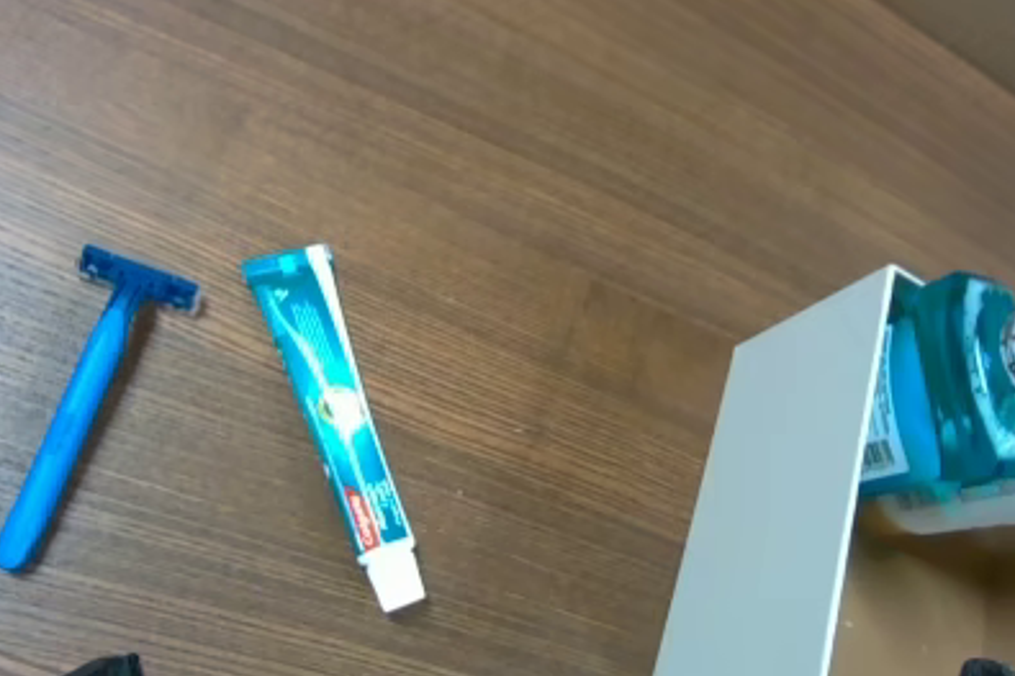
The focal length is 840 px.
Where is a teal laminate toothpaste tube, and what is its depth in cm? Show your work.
Position in the image: (289, 276)
Edges: (284, 252), (387, 610)
Size in the image = sqrt((387 - 284)^2 + (610 - 252)^2) = 373 px
True size: about 14.1 cm
Depth = focal length * true size / size in the image = 840 * 14.1 / 373 = 31.8 cm
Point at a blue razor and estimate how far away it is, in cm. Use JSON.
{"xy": [142, 284], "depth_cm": 29.5}
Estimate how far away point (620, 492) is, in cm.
36.4
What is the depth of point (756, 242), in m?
0.43
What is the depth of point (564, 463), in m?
0.36
